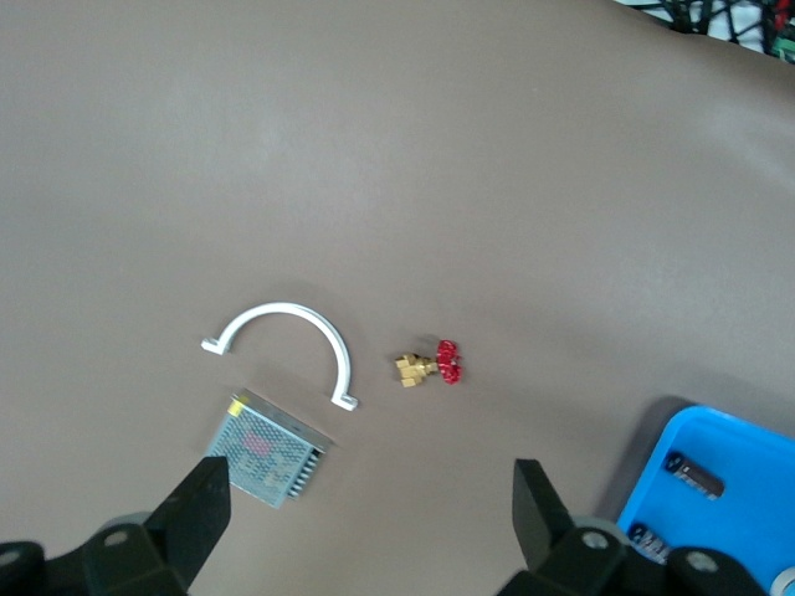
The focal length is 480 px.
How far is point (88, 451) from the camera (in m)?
0.64
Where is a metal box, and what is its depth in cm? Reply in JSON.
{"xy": [271, 450], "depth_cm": 58.3}
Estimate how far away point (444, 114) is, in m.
0.55
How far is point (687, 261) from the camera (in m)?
0.56
